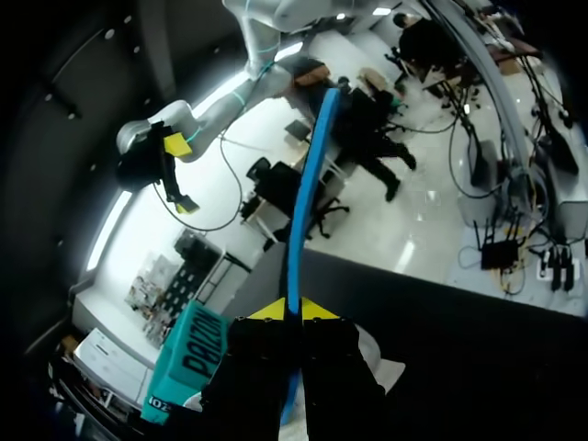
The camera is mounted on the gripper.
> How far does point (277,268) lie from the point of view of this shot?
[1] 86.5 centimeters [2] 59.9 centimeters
[2] 59.9 centimeters
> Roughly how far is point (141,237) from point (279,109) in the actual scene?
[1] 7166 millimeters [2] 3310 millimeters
[2] 3310 millimeters
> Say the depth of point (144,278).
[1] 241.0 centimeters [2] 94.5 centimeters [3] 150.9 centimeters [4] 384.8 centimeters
[1] 241.0 centimeters
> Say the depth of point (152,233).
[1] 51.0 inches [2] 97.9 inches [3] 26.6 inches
[2] 97.9 inches
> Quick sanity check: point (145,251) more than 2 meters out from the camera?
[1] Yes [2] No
[1] Yes
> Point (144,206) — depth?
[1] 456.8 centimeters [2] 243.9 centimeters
[2] 243.9 centimeters
